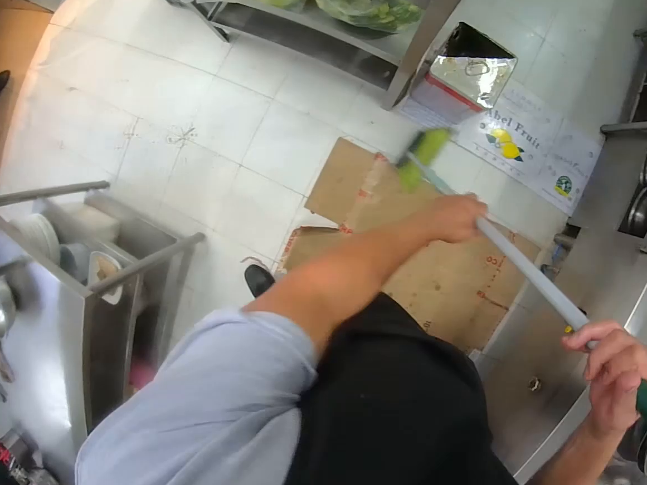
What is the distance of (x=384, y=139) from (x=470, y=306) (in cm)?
85.5

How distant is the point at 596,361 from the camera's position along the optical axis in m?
0.23

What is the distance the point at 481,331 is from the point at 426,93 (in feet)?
3.76

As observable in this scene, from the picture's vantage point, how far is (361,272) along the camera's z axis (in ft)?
1.35

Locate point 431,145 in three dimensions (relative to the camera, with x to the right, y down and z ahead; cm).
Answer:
(43.7, -40.9, 133.5)

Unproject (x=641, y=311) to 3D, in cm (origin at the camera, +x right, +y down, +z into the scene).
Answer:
(82.6, 18.0, 60.0)

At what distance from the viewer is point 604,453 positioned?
0.751 ft

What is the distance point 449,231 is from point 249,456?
462 millimetres

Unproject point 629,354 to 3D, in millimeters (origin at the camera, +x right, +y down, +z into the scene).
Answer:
(258, 97, 194)

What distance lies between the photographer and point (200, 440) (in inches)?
6.15

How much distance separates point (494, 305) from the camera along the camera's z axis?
57.60 inches

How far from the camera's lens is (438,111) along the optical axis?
128.9cm

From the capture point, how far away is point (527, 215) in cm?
134.5

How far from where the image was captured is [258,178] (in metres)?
1.42

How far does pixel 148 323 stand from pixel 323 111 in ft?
3.65

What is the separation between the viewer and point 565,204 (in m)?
1.32
